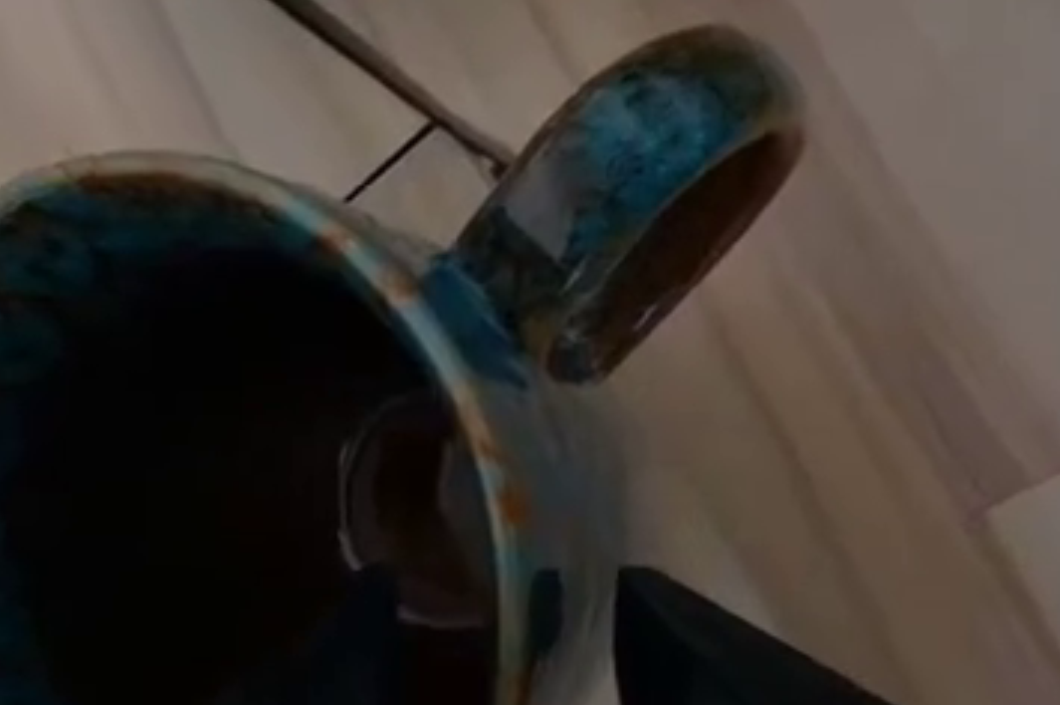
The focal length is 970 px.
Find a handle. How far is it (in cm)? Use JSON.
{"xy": [652, 168], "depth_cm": 9.5}
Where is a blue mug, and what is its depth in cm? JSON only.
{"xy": [521, 309], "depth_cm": 10.4}
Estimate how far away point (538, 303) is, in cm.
10.3
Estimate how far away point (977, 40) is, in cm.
20.8
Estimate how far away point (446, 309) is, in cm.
9.5
